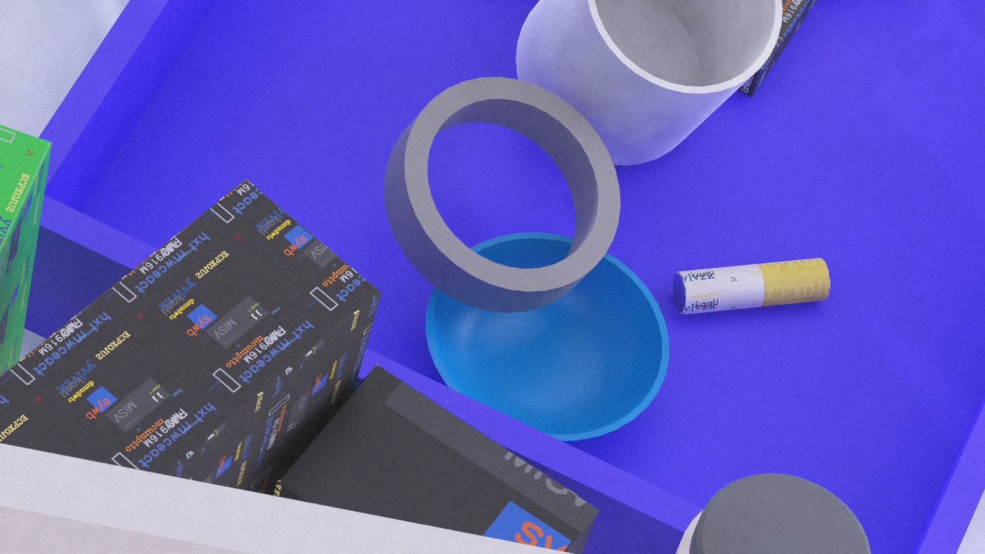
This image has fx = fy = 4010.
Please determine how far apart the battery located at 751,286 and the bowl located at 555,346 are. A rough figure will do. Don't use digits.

nine centimetres

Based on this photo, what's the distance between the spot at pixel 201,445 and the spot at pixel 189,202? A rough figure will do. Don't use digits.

thirty-three centimetres

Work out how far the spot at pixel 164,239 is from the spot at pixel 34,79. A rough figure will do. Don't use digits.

ten centimetres

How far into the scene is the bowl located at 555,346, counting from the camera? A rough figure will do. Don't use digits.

one hundred sixty-seven centimetres

